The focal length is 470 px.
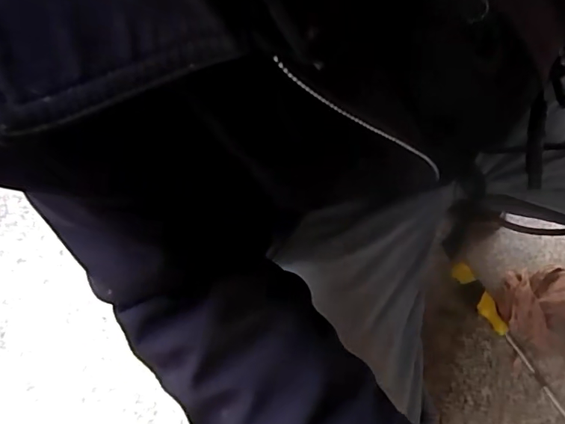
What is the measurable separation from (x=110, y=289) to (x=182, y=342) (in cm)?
5.1

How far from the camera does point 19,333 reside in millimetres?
778

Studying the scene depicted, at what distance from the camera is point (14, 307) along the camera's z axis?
2.618 feet

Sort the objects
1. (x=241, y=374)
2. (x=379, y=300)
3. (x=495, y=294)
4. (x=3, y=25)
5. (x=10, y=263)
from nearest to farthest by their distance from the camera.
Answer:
(x=3, y=25) < (x=241, y=374) < (x=379, y=300) < (x=495, y=294) < (x=10, y=263)

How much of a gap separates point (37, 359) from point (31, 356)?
0.01 m

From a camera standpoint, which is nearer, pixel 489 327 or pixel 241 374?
pixel 241 374

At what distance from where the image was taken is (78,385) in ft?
2.32

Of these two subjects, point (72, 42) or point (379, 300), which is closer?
point (72, 42)

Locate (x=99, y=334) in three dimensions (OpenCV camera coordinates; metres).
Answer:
(-0.259, 0.178, 0.743)

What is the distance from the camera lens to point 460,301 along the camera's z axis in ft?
2.02

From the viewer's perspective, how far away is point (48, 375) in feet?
2.39

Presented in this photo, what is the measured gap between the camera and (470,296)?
0.61 m

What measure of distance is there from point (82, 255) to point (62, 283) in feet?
1.85

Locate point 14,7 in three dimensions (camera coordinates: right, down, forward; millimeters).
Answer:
(-73, -57, 141)

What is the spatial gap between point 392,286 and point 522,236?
1.006ft

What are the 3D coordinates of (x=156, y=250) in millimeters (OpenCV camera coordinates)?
(-65, 20, 267)

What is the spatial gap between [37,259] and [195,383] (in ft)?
2.11

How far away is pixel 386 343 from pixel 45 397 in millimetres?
509

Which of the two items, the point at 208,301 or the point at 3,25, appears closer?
the point at 3,25

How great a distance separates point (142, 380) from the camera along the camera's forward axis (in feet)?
2.27

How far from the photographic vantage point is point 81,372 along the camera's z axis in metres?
0.72

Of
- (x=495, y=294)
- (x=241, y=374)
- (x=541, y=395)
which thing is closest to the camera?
(x=241, y=374)

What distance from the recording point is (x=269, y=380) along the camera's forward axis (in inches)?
11.00
